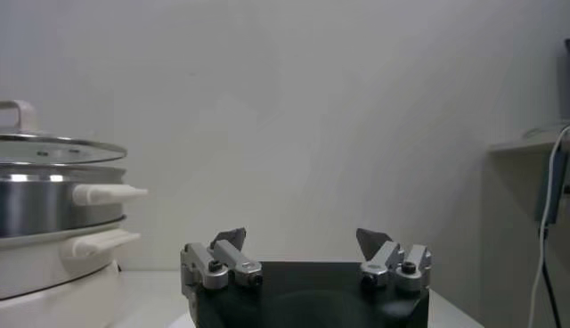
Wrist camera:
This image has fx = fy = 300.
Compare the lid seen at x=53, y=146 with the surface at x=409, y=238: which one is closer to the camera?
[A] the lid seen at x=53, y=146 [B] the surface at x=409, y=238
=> [A]
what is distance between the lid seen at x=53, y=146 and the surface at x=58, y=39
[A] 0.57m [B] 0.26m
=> [A]
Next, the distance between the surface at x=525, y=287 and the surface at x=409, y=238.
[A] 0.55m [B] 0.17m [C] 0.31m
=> [C]
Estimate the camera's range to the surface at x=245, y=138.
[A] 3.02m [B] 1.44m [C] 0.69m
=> [C]
